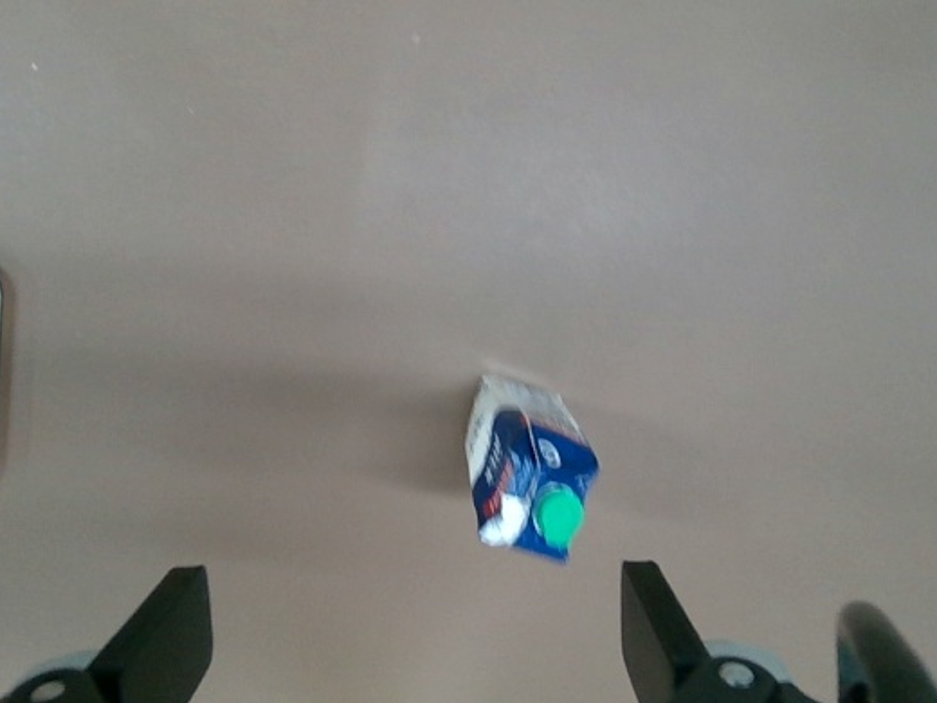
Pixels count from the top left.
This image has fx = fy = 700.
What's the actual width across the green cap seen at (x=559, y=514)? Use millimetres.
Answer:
33 millimetres
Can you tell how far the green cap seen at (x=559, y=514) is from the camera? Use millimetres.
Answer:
454 millimetres
